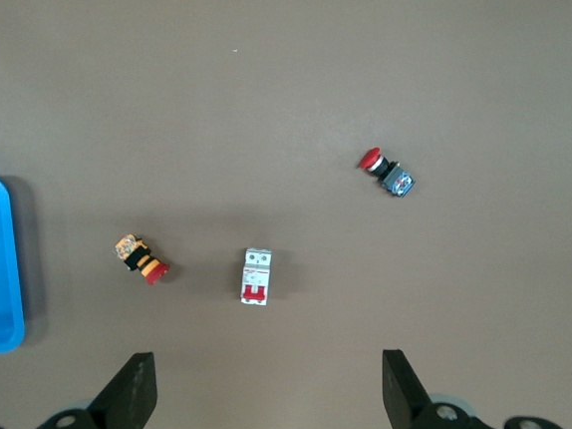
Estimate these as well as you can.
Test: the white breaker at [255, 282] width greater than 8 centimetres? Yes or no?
no
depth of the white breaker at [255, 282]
53.3 centimetres
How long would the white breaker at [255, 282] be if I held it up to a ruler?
7.8 centimetres
